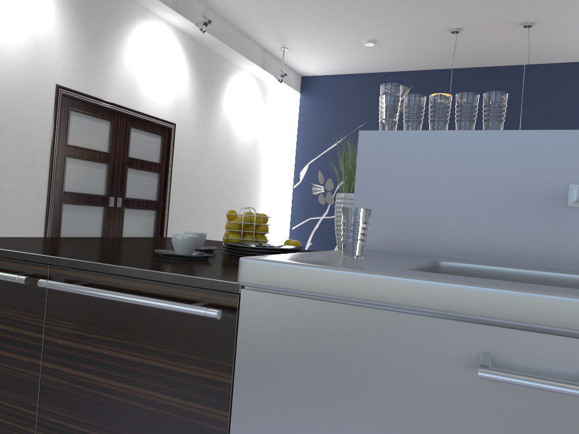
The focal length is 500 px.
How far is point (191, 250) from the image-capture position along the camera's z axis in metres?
1.45

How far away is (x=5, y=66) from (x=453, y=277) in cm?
440

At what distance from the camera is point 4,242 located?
4.92 feet

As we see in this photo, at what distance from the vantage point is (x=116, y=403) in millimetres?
1133

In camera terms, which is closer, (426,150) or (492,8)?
(426,150)

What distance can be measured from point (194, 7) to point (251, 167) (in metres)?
2.74

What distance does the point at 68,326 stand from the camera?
120 cm

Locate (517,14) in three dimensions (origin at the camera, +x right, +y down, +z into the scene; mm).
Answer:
(2576, -2289, 5663)

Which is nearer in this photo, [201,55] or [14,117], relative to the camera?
[14,117]

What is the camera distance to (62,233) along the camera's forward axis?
4816mm

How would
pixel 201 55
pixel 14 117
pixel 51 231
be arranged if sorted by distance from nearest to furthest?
1. pixel 14 117
2. pixel 51 231
3. pixel 201 55

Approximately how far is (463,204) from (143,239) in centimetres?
135

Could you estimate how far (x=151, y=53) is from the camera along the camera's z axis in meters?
5.71

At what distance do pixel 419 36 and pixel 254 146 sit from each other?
297cm

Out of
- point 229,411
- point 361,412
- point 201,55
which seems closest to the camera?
point 361,412

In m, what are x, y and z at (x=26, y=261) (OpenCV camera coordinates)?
(-0.67, 0.11, 1.28)

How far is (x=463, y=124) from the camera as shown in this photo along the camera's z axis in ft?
5.04

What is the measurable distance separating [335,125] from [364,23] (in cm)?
239

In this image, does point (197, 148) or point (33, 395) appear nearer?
point (33, 395)

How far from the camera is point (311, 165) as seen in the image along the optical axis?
8.63 meters

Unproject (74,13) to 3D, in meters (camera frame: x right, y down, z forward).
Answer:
(-2.03, -1.91, 4.72)

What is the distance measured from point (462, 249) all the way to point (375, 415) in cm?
76

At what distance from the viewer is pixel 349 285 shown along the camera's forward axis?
889mm
